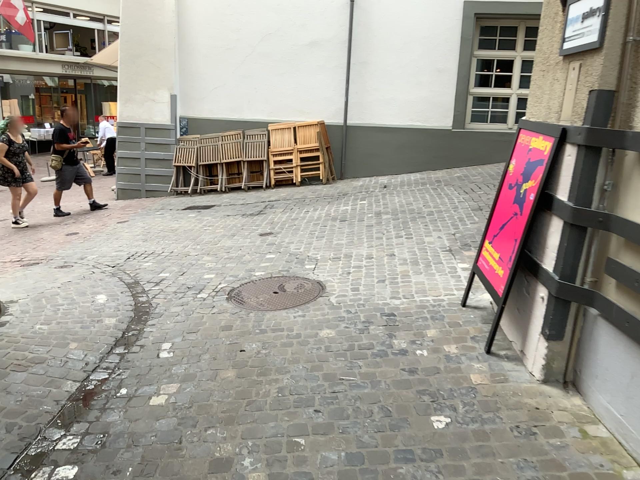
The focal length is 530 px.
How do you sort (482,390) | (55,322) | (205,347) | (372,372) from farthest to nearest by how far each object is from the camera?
1. (55,322)
2. (205,347)
3. (372,372)
4. (482,390)

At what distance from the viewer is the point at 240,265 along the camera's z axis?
4.88m

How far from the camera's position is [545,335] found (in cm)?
262

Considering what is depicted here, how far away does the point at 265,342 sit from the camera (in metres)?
3.26

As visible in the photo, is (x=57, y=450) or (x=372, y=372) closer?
(x=57, y=450)

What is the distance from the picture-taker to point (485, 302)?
3662 mm

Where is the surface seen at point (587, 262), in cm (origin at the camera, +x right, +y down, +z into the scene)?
(126, 10, 246)

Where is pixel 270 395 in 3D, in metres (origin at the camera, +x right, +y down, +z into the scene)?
(-0.22, 0.77, 2.66)

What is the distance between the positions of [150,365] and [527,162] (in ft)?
7.95

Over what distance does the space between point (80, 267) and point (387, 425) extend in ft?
11.5

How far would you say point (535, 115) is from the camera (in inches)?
121

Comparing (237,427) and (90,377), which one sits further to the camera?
(90,377)

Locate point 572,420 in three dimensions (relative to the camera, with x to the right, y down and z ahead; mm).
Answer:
(1135, 792, 2352)

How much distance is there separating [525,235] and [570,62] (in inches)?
36.8

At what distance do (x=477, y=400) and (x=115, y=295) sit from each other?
112 inches

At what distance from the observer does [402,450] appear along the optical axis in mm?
2211

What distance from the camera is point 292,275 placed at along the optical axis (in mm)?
4500

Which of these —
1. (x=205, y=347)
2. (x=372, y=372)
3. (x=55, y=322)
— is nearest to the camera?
(x=372, y=372)

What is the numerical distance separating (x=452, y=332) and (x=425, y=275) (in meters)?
1.03

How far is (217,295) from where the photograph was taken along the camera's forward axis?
4.15m

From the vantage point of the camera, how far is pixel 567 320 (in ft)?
8.23

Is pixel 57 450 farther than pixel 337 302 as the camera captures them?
No

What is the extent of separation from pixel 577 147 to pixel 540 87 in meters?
0.72
